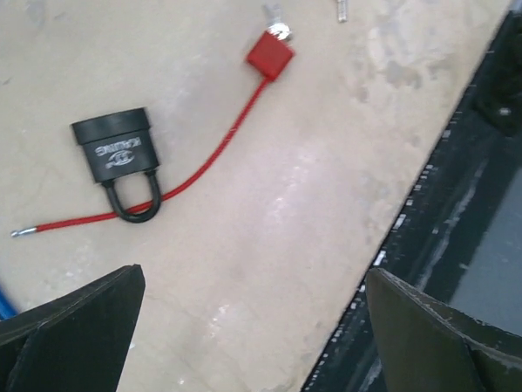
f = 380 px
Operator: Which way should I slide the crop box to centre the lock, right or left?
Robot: Left
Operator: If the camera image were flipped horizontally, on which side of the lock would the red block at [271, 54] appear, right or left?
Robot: Left
